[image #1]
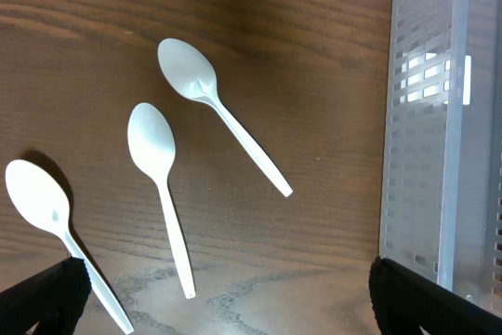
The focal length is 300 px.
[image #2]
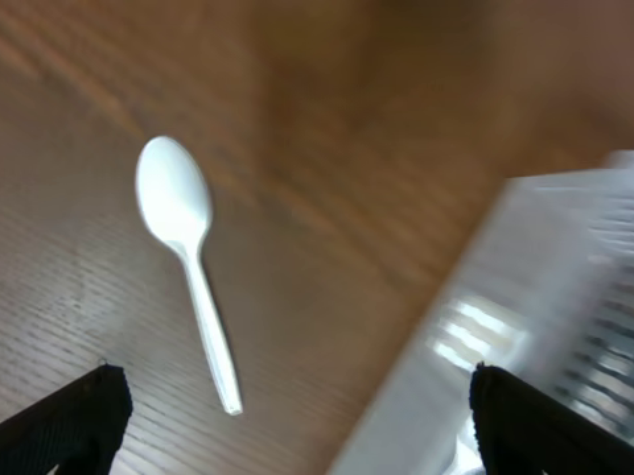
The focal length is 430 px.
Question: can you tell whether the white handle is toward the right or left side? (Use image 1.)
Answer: left

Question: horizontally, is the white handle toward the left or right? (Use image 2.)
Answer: left

